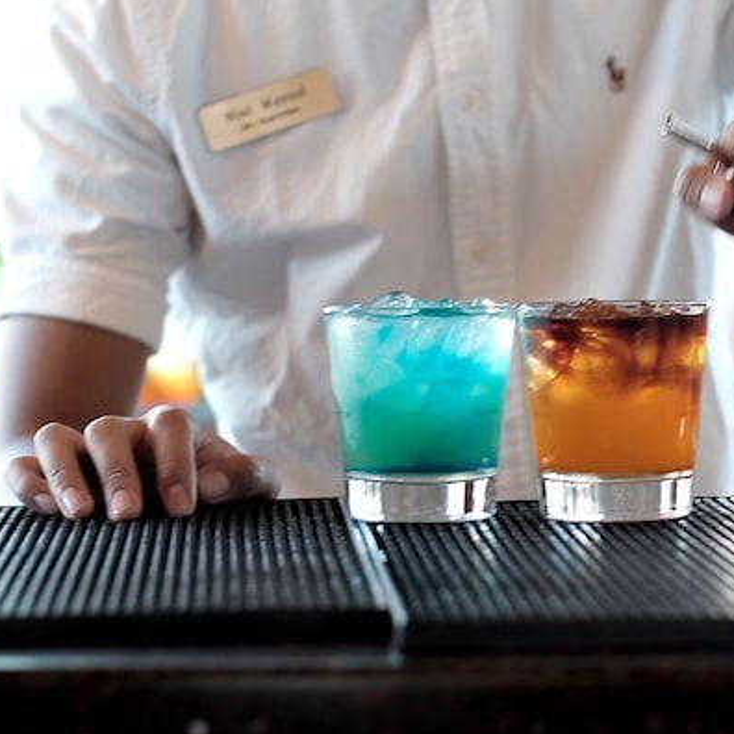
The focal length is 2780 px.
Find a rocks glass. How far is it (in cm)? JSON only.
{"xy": [419, 404], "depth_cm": 129.2}
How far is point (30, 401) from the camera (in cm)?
187.5
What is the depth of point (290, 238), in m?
1.937
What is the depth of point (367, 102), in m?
1.941
